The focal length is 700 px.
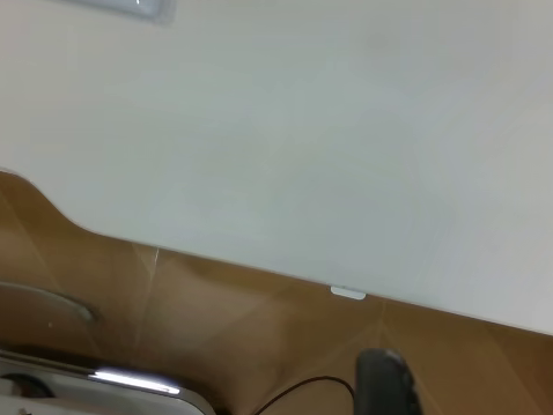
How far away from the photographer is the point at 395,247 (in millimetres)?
426

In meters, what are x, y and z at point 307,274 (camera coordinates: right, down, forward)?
(0.018, 0.040, 0.422)

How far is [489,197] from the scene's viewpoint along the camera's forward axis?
0.43m

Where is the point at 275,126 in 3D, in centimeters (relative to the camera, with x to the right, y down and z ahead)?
(0.0, -4.9, 42.5)

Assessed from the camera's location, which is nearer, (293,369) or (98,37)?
(98,37)

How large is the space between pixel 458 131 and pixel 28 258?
2.017 feet

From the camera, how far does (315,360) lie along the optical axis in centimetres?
89.3

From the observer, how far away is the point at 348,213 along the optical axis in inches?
16.73

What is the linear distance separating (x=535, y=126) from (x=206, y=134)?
0.20m

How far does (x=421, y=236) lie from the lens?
42.7 centimetres

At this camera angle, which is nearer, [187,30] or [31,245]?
[187,30]

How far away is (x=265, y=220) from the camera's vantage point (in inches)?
16.63

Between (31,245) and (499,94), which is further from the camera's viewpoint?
(31,245)

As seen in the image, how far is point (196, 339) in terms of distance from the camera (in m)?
0.88

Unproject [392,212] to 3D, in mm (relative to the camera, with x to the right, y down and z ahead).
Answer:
(70, 3, 427)

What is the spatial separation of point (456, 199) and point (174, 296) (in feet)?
1.72

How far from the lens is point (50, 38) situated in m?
0.42

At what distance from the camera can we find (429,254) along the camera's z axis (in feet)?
1.40

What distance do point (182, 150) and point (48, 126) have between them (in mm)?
81

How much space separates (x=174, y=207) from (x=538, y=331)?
0.753 ft

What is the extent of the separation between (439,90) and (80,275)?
0.58 meters
